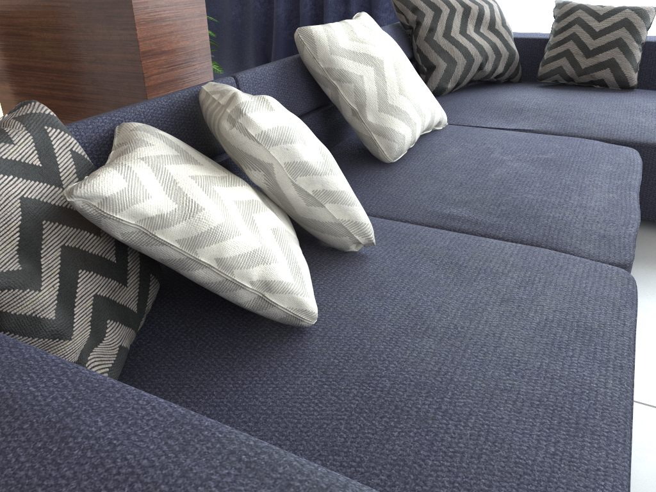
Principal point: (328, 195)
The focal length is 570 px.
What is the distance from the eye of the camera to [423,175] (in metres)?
1.53

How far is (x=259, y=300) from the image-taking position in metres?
0.85

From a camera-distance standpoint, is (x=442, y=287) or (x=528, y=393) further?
(x=442, y=287)

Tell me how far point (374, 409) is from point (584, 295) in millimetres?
486

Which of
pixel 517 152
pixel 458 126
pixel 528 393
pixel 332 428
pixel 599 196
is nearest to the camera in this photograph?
pixel 332 428

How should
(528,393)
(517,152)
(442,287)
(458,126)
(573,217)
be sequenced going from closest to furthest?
(528,393)
(442,287)
(573,217)
(517,152)
(458,126)

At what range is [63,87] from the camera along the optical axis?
2.66 metres

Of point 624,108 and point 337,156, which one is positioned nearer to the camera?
point 337,156

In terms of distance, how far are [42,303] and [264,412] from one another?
1.02 ft

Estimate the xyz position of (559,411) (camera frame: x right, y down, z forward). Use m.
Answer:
(0.30, 0.28, 0.74)

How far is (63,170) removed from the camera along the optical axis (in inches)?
32.7

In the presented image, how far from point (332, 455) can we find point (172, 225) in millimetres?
368

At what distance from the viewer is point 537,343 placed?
87 centimetres

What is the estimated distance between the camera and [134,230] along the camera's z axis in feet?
2.54

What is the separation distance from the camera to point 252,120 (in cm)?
97

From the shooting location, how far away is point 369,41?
169cm

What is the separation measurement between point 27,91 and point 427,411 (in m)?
2.73

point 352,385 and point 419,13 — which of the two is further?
point 419,13

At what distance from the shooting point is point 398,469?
66 centimetres

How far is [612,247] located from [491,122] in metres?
0.95

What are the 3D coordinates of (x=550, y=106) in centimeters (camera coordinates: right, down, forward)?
(82, -33, 209)

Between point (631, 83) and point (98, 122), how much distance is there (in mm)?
2104

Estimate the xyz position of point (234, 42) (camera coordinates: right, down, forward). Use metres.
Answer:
(-0.68, -1.10, 4.07)
